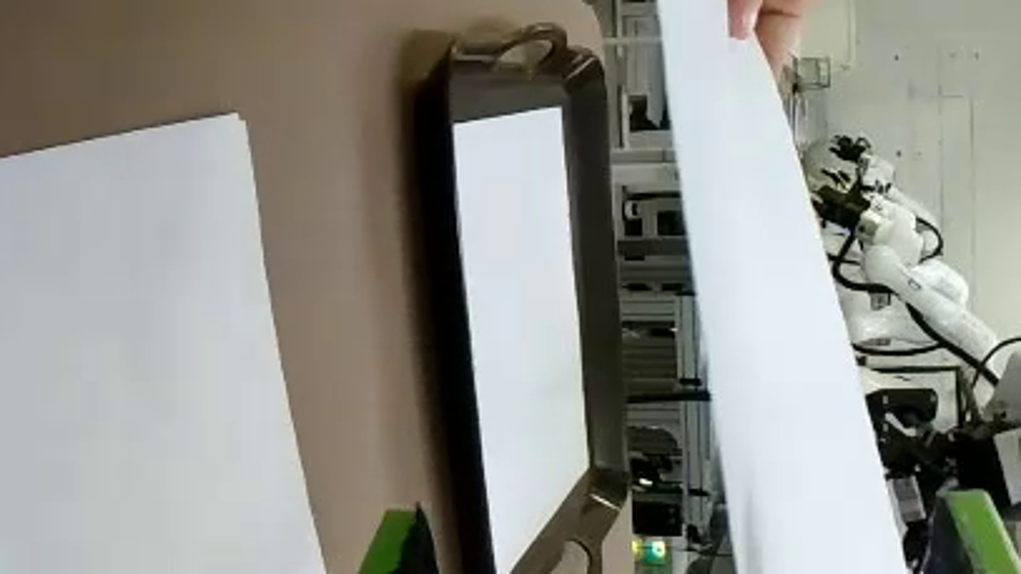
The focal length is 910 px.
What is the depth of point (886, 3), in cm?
470.4
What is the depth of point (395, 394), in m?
0.45
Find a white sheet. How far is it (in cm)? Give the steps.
Location: (505, 156)
Edge pixels: (506, 116), (538, 531)
Size in pixels = √((538 - 506)² + (531 - 116)²) = 416 px
Physical size ≈ 29.0 cm
Distance = focal length · physical size / size in pixels = 910 · 29.0 / 416 = 63.4 cm
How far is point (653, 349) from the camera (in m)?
2.52
